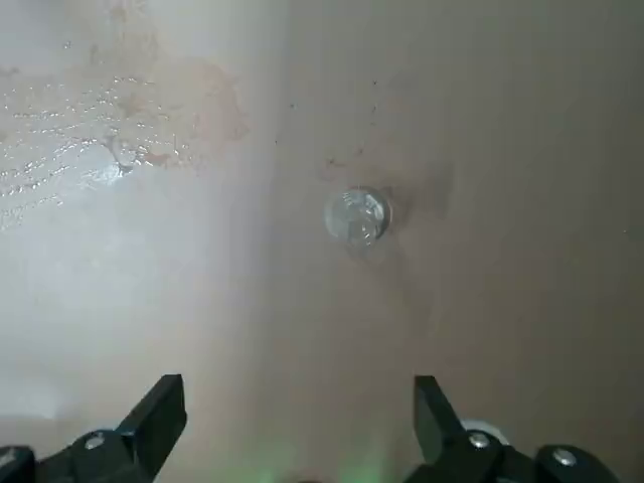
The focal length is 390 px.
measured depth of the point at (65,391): 0.664 metres
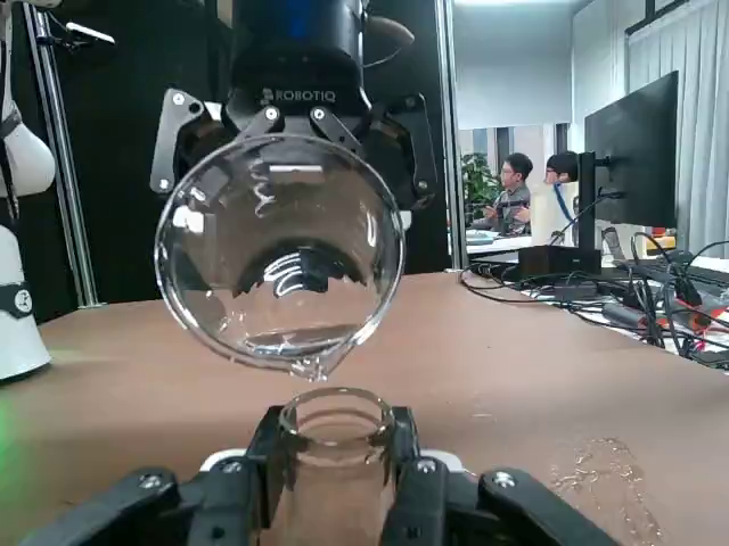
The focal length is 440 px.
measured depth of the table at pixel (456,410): 0.479 metres
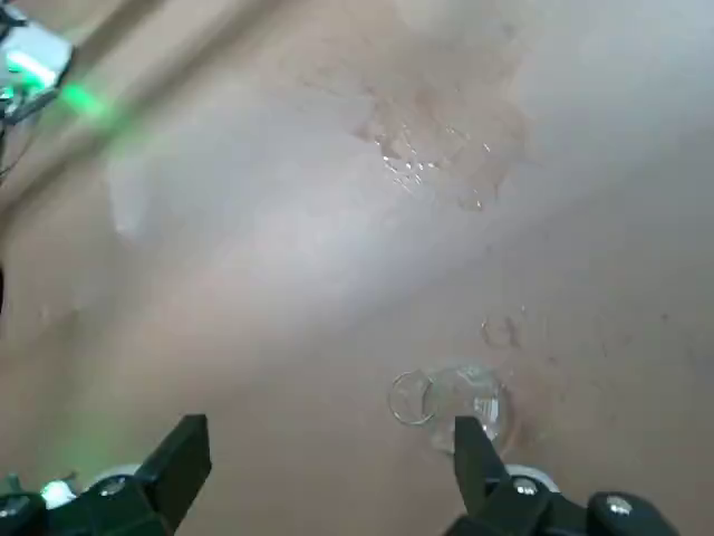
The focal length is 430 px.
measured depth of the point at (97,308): 0.692 metres
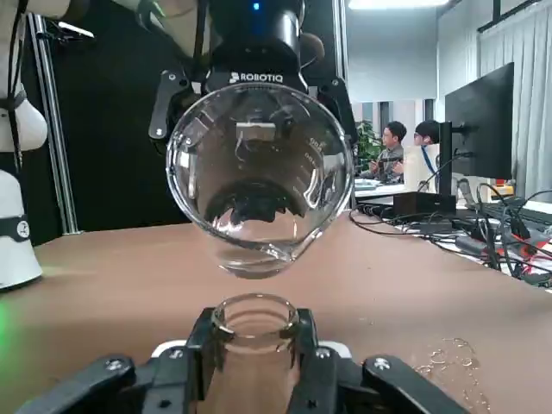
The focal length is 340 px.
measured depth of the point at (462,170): 1.191 metres
